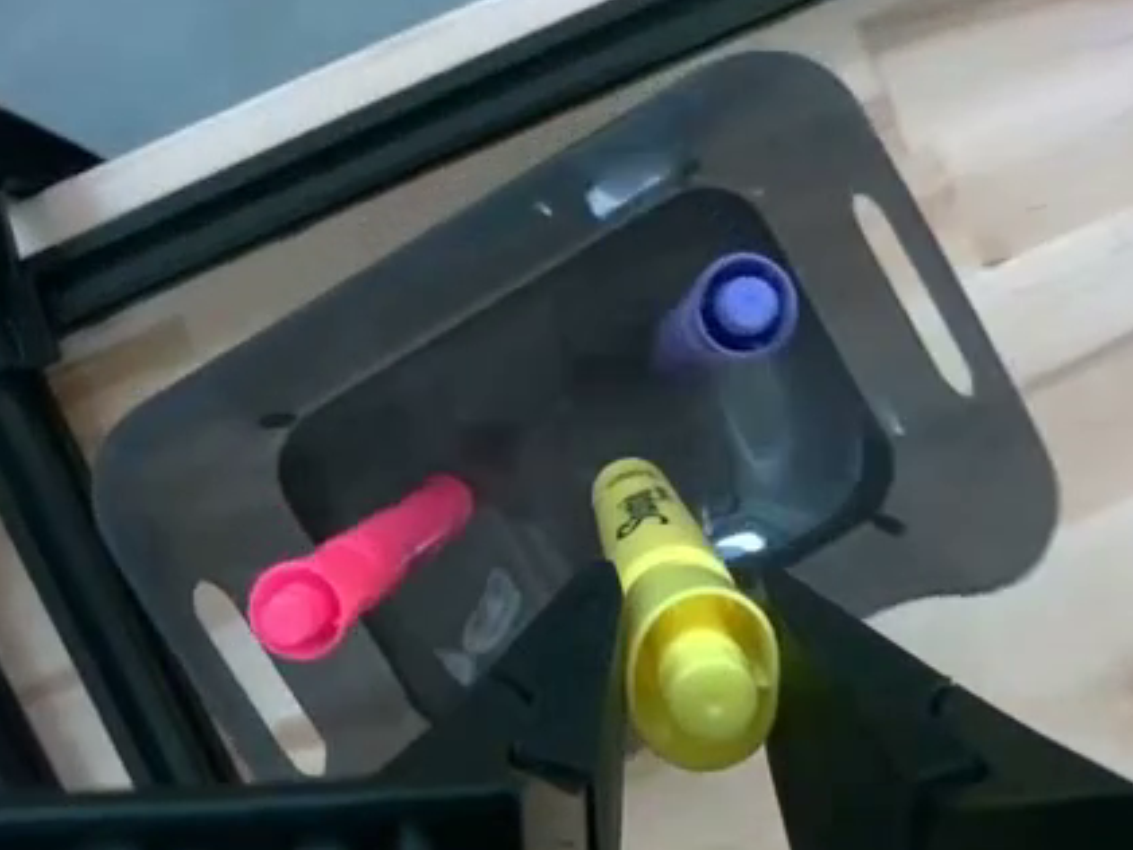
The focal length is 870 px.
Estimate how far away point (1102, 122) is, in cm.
27.4
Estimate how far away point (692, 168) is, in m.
0.266
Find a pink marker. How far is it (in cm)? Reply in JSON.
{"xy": [313, 593], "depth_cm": 16.0}
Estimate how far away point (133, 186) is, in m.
0.268
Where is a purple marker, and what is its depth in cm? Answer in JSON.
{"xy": [733, 316], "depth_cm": 15.4}
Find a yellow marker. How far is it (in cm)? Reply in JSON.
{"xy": [698, 633], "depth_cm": 9.1}
